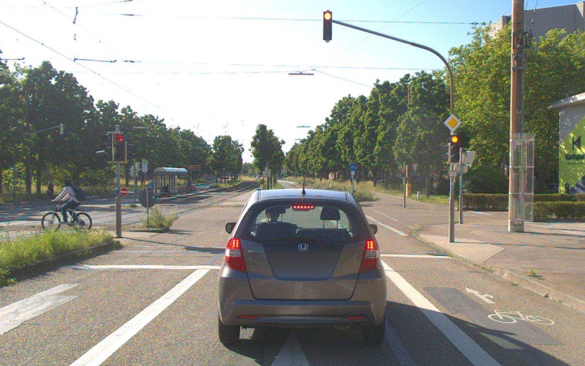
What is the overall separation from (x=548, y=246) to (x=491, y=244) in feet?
5.08

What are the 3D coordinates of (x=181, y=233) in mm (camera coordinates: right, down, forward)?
(-3813, 1657, 21393)

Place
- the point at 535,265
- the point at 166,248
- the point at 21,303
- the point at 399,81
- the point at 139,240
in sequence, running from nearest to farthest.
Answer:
the point at 21,303 → the point at 535,265 → the point at 166,248 → the point at 139,240 → the point at 399,81

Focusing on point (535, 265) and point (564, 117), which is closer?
point (535, 265)

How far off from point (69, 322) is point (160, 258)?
657cm

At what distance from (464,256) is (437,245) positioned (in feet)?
9.35

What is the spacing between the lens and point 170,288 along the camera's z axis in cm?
966

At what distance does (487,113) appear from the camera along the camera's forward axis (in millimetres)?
53305

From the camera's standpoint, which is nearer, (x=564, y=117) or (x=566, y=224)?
(x=566, y=224)

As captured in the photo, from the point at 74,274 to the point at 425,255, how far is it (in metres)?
8.18

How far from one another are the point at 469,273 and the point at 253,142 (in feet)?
151

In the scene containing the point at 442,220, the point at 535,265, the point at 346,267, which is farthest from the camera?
the point at 442,220

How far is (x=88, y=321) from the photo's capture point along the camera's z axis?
7263 mm

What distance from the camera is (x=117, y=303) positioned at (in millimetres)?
8302

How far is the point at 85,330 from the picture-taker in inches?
268

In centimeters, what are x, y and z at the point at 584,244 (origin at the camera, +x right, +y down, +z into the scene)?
(809, 163, 1667)

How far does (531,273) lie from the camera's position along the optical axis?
10764 mm

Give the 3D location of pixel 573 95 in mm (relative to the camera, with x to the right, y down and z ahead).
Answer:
(22474, -6683, 48269)

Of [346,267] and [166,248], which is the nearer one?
[346,267]

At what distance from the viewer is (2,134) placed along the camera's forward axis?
54534 millimetres

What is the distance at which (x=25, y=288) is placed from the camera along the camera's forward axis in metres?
9.62

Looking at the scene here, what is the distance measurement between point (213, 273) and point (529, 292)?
5.50 meters

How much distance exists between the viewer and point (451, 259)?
14.3 metres
